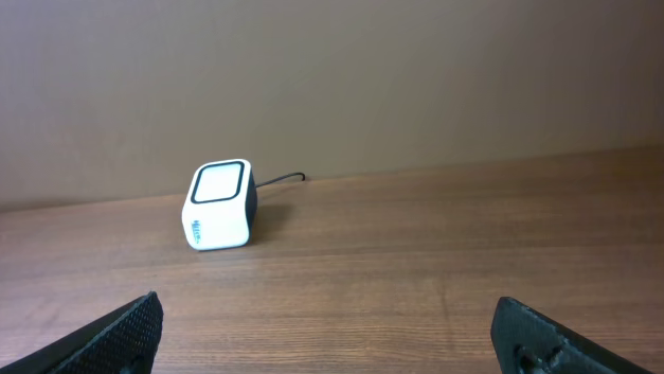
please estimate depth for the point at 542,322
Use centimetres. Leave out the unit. 8
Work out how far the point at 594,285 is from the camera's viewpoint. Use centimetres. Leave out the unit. 33
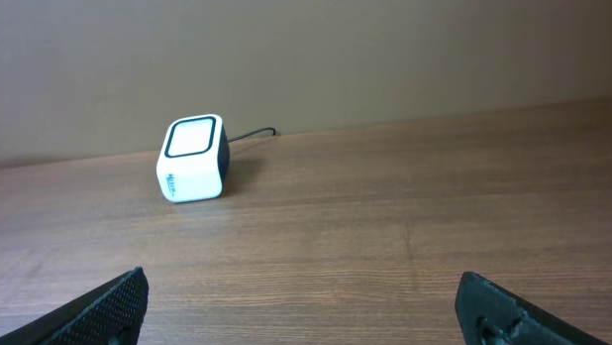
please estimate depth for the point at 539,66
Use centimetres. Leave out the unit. 54
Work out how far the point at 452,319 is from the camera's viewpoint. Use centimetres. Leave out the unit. 26
